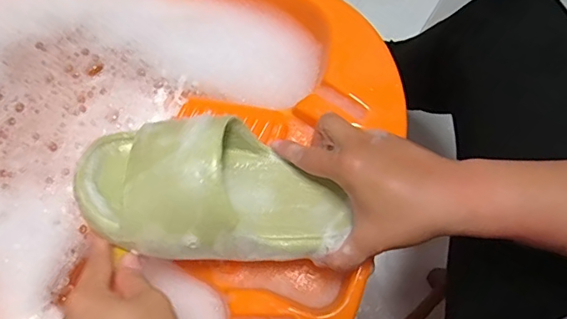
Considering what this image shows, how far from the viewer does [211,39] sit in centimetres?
50.1

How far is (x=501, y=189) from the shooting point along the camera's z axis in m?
0.33

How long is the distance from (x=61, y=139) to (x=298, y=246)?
0.27m

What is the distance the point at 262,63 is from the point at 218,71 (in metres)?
0.04

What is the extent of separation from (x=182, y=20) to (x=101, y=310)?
1.028 ft

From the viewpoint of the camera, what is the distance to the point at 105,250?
0.36 m

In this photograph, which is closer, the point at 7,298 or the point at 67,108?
the point at 7,298

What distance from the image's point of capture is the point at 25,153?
48.5cm

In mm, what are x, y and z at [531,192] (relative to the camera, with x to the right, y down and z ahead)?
(166, 22, 330)

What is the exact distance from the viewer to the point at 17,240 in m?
0.45

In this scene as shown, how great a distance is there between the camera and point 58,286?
0.46 meters

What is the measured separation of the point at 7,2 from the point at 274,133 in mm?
332

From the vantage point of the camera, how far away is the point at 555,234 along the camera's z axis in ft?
1.08

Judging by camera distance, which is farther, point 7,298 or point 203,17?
point 203,17

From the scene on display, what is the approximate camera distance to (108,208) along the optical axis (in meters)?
0.38

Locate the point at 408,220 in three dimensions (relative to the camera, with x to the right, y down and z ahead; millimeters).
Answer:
(88, 42, 345)

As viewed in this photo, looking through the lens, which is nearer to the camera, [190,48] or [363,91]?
[363,91]

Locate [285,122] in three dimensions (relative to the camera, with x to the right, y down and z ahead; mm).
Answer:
(2, -34, 457)

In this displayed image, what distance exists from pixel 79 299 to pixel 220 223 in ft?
0.34

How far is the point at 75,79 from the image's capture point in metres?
0.51

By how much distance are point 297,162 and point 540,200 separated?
0.575 feet
